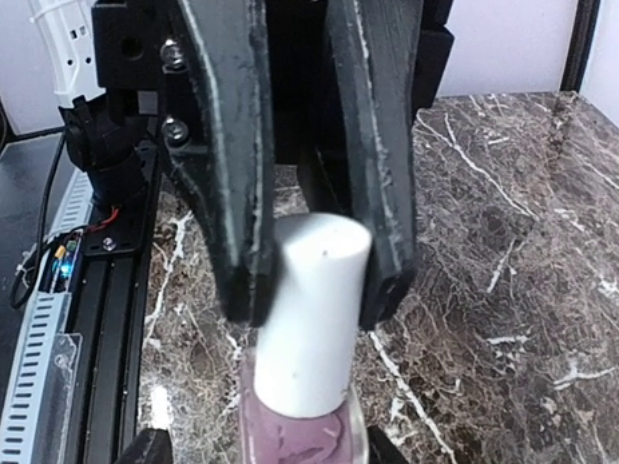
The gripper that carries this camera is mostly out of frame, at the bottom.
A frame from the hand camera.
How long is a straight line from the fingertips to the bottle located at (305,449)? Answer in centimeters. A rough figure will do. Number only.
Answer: 3
